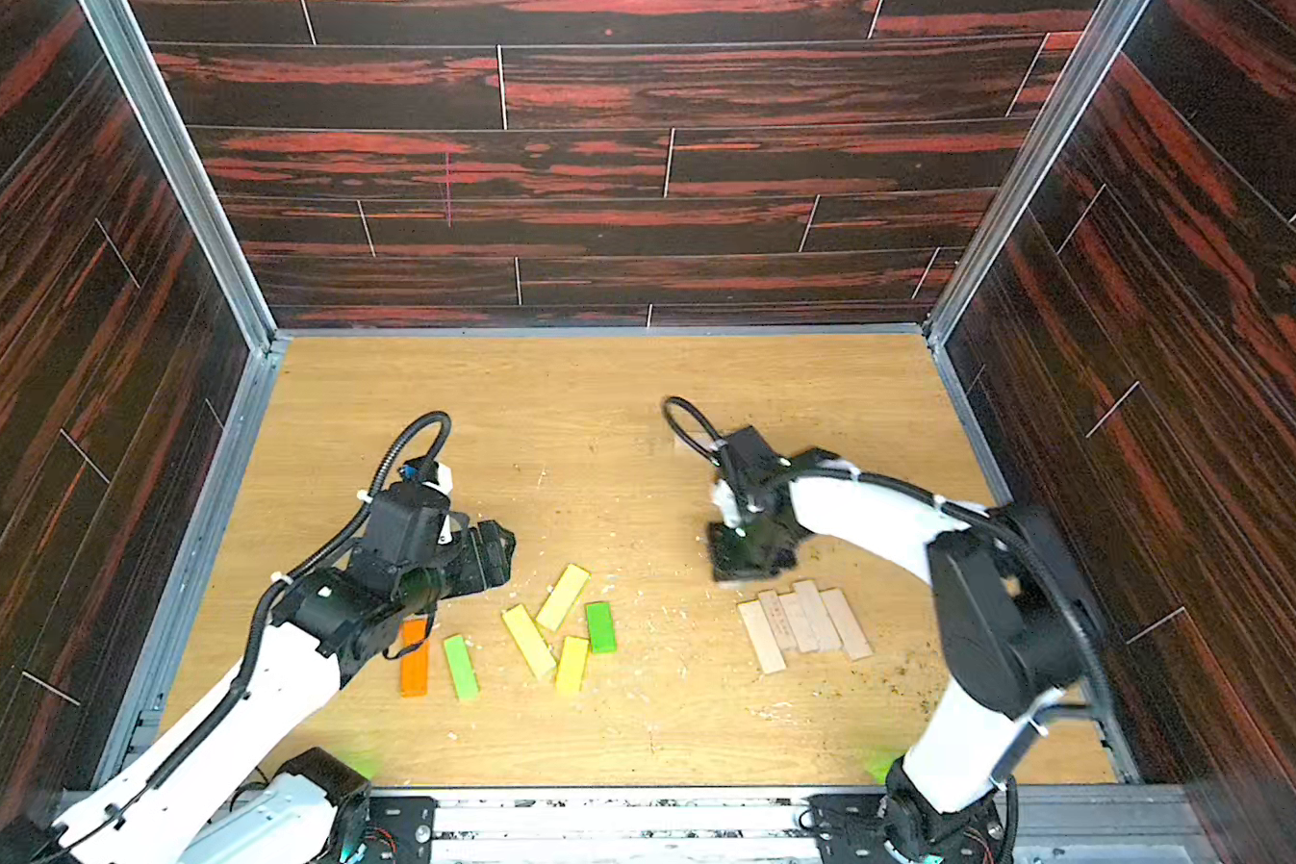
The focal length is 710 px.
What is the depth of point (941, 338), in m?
1.24
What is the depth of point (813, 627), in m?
0.88
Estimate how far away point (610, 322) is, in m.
1.24
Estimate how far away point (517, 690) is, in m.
0.85
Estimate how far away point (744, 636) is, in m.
0.88
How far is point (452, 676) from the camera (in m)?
0.85
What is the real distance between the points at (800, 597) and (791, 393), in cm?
36.9
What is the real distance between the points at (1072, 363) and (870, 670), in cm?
48.1
